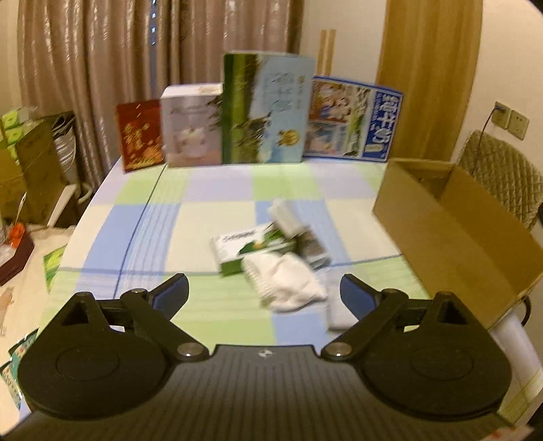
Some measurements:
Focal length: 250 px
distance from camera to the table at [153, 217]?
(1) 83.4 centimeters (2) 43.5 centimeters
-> (2)
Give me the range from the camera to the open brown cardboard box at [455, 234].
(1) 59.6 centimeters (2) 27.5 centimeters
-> (2)
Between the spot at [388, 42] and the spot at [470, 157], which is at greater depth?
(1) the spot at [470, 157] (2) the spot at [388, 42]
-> (1)
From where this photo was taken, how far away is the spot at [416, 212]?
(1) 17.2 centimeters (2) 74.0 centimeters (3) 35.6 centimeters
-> (3)
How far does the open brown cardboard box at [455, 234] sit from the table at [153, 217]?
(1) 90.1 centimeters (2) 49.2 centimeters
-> (2)
